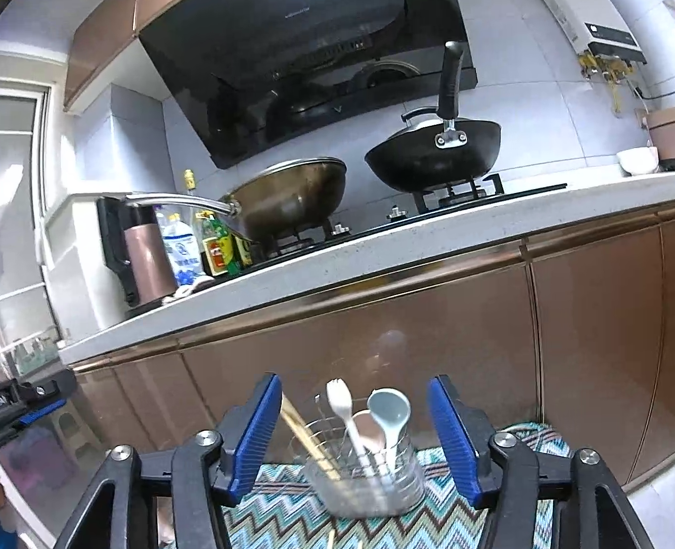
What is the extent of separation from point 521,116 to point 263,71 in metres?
0.804

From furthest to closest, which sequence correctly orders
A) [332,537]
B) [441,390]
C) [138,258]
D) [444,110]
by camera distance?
[138,258]
[444,110]
[332,537]
[441,390]

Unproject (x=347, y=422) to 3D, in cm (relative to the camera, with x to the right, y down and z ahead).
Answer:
(1.1, 17.6, 33.5)

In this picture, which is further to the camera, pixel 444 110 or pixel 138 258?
pixel 138 258

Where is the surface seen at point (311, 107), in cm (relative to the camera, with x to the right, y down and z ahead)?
(-8.6, -51.3, 83.6)

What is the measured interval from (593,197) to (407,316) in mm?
317

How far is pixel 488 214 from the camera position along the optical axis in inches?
13.17

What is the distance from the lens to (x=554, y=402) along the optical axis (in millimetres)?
365

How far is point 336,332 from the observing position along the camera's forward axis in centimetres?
40.8

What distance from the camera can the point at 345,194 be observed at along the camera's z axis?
947 millimetres

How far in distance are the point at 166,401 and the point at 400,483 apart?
1.572 ft

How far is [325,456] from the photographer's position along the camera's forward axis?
0.343 m

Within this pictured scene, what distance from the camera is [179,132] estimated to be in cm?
101.9

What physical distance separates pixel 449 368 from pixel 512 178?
739 mm

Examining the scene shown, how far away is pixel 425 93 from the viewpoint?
79.8 cm

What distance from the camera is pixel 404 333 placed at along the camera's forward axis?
391mm

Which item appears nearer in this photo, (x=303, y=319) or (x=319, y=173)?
(x=303, y=319)

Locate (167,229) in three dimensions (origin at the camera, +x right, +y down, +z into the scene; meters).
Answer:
(-0.444, -0.123, 0.703)

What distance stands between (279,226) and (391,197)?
41.4 cm

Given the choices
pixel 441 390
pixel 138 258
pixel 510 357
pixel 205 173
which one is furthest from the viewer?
pixel 205 173

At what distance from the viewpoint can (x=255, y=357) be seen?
1.448 feet

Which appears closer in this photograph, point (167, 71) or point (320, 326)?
point (320, 326)

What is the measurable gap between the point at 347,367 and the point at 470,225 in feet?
0.827
